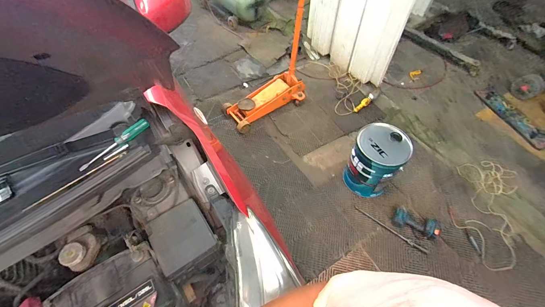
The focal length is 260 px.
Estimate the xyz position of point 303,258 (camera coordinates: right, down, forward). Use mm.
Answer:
(172, 580, 1420)

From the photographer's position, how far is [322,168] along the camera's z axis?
175.6 centimetres

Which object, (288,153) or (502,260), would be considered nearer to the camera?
(502,260)

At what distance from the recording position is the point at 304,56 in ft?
8.229

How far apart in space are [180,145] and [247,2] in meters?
2.180

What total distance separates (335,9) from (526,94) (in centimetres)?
152.5

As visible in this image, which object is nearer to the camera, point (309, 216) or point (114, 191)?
point (114, 191)

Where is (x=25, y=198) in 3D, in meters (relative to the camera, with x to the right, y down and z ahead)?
(-0.545, 0.100, 0.570)

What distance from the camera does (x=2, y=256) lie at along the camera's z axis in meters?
0.606

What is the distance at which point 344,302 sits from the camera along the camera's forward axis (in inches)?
13.62

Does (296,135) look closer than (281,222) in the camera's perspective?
No

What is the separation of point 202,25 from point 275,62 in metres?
0.767

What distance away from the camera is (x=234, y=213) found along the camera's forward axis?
2.197 feet

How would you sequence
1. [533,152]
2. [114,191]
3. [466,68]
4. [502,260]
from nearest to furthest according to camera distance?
[114,191] → [502,260] → [533,152] → [466,68]

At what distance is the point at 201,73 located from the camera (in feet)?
7.766

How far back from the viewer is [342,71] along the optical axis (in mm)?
2338

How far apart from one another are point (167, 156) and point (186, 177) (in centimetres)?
8.3

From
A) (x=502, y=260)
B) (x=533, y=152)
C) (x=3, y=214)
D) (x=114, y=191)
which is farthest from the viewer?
(x=533, y=152)

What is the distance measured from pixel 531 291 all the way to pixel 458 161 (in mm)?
758

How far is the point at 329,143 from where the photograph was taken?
1875 millimetres

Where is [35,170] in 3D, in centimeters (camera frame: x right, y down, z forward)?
(-54.3, 3.8, 59.2)

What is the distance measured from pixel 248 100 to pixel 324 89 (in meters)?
0.652

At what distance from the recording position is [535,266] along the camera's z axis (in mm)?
1273
